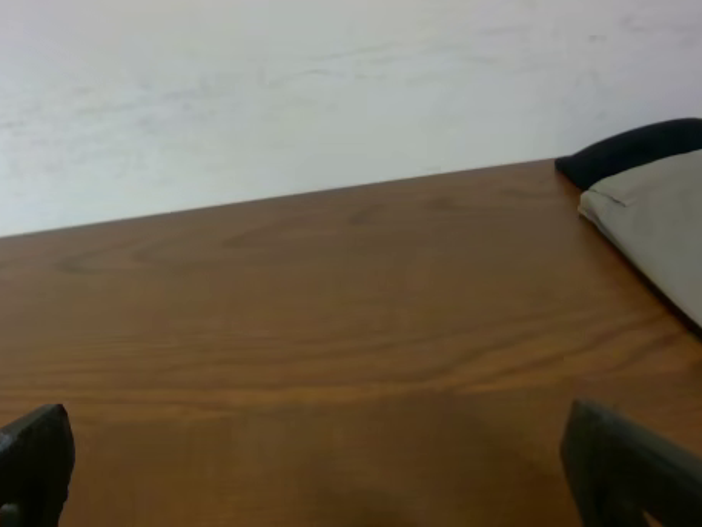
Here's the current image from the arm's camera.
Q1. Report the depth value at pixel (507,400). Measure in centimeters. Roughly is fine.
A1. 31

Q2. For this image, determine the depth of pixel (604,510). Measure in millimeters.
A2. 83

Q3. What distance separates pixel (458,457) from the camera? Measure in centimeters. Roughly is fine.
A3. 28

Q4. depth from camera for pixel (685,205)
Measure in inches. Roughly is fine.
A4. 16

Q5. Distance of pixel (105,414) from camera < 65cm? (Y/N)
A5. Y

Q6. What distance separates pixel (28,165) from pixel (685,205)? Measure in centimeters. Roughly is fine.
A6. 66

